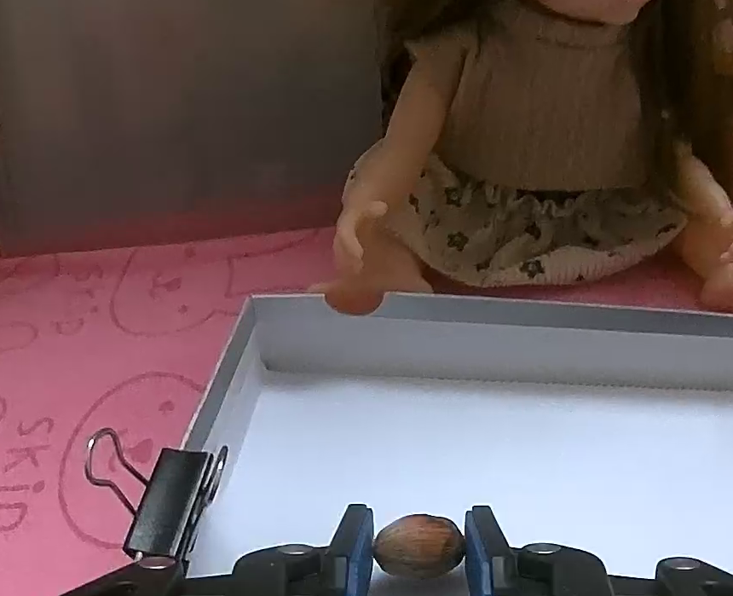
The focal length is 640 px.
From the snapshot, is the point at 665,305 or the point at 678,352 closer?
the point at 678,352

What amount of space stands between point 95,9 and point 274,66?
0.105m

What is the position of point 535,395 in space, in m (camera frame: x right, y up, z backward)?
(0.060, -0.034, -0.220)

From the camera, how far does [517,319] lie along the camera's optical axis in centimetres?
21.6

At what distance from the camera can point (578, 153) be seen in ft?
0.872

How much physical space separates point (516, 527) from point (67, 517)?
147mm

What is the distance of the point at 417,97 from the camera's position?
0.890ft

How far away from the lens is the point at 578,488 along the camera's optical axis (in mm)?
188

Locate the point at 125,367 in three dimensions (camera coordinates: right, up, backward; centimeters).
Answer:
(-9.9, -2.6, -24.8)

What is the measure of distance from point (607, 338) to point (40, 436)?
21.4cm

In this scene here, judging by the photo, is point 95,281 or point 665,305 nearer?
point 665,305

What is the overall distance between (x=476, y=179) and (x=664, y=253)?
102 millimetres

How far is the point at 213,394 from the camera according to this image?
0.187 metres

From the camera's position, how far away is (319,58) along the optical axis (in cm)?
31.2

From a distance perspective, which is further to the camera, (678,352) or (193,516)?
(678,352)

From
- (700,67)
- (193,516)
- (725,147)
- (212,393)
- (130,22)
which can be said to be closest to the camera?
(193,516)

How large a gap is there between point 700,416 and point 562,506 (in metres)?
0.071

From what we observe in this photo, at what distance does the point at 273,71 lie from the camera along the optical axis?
31.4 cm

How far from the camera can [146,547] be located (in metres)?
0.139

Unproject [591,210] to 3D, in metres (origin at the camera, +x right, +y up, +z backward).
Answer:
(0.102, 0.042, -0.278)

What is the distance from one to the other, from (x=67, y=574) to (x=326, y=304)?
12.6cm

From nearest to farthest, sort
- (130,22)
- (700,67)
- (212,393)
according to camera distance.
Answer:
(212,393) → (700,67) → (130,22)

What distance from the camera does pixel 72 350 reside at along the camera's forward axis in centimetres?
25.9
